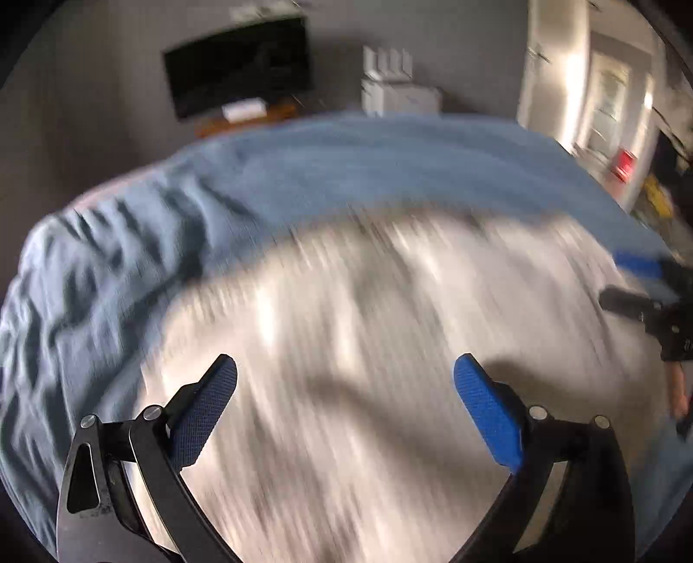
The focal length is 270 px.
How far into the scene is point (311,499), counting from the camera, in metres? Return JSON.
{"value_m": 0.112}

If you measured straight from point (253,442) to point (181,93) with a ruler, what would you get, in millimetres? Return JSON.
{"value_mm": 1435}

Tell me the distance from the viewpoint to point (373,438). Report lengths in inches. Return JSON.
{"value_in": 5.4}

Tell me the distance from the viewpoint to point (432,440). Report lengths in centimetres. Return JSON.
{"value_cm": 13.7}

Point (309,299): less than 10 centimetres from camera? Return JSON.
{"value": false}

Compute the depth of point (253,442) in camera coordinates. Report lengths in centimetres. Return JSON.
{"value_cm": 12.9}

